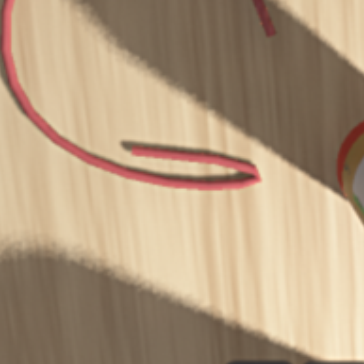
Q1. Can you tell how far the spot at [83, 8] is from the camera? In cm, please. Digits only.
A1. 30.3

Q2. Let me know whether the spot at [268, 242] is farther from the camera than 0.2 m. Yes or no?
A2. Yes

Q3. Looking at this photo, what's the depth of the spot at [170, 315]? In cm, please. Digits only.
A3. 33.4

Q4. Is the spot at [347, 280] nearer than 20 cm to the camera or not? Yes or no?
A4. No

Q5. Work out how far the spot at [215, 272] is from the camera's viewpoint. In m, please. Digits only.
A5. 0.329

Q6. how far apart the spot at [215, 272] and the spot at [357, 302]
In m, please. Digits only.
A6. 0.058

